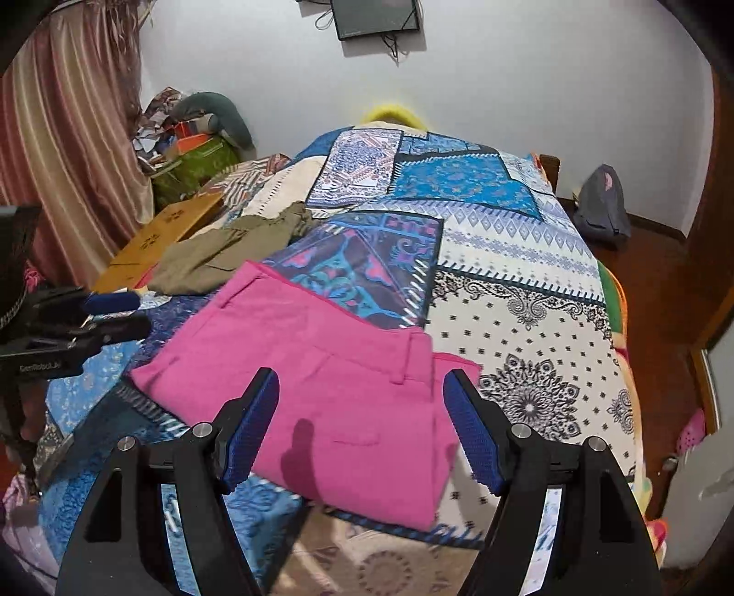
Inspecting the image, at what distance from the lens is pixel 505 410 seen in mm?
202

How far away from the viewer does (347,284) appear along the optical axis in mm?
299

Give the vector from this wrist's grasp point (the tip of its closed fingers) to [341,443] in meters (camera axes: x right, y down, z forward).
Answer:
(-0.011, 0.046, 0.025)

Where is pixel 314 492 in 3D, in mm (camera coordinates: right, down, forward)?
(-25, 104, 131)

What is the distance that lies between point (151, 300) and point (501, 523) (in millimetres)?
522

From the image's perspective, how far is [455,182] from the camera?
0.42m

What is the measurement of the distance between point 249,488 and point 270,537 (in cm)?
3.3

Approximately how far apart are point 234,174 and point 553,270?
1160 millimetres

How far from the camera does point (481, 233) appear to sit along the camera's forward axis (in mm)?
318

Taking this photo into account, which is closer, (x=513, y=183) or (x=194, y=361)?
(x=194, y=361)

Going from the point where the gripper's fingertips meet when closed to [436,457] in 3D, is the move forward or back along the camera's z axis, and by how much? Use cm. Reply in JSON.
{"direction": "forward", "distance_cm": 2.0}

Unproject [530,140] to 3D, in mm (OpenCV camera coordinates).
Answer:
(891, -851, 1090)

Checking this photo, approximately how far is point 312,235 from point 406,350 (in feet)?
0.64

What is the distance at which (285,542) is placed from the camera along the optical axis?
0.11 metres

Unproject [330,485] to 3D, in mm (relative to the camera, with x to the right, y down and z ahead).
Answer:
(-16, 101, 134)

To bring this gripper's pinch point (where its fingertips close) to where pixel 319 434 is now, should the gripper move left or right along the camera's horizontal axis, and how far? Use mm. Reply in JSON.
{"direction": "left", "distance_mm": 25}

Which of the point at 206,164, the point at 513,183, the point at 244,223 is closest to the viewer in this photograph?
the point at 513,183

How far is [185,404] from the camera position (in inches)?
6.66

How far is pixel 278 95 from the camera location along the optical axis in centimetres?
125.5

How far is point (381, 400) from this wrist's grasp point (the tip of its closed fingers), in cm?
5.8

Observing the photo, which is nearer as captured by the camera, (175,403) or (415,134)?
(175,403)

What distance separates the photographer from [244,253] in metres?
0.41

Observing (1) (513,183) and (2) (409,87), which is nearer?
(1) (513,183)

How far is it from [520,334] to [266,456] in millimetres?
245

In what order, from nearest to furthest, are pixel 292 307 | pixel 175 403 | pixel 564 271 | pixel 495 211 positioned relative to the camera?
pixel 175 403, pixel 292 307, pixel 564 271, pixel 495 211

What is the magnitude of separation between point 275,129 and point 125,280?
4.333ft

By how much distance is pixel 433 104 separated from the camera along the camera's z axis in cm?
113.5
